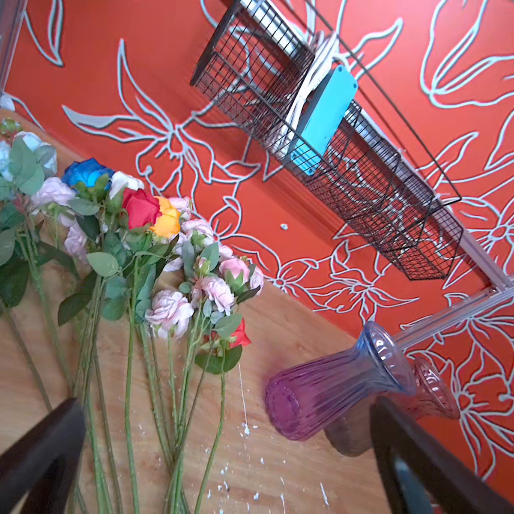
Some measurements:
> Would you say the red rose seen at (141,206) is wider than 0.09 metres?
No.
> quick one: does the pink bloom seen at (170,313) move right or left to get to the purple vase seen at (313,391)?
Right.
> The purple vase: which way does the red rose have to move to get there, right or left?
Right.
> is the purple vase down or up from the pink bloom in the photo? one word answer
Down.
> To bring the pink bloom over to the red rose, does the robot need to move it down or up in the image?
Up.
